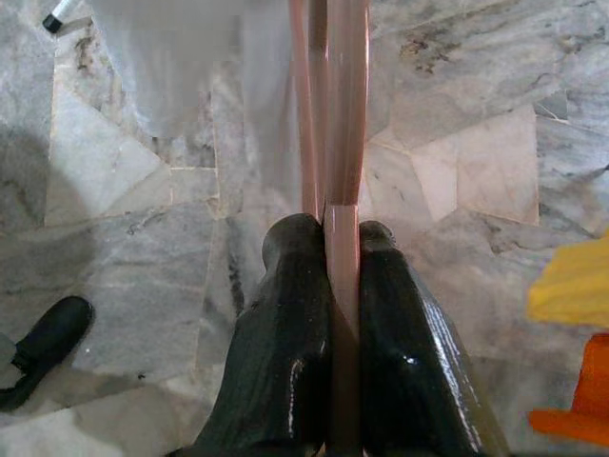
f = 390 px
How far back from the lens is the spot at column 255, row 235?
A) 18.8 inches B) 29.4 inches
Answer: B)
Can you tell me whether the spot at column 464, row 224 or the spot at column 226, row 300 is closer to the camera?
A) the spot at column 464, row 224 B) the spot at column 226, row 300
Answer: B)
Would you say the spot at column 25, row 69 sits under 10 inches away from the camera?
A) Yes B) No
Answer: B)
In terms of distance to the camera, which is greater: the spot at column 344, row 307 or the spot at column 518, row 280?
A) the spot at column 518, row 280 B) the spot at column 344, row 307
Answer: A)
